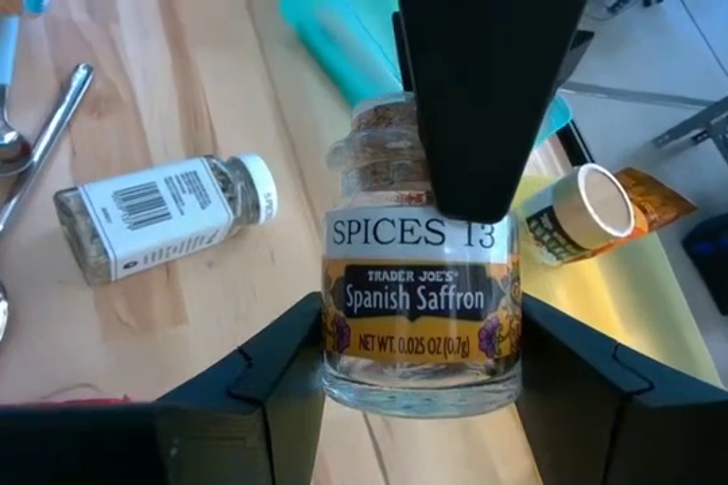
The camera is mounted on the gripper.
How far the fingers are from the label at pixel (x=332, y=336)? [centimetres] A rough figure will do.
3 centimetres
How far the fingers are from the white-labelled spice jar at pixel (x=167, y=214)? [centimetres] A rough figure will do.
19 centimetres
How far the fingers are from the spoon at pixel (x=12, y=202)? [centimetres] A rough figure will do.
25 centimetres
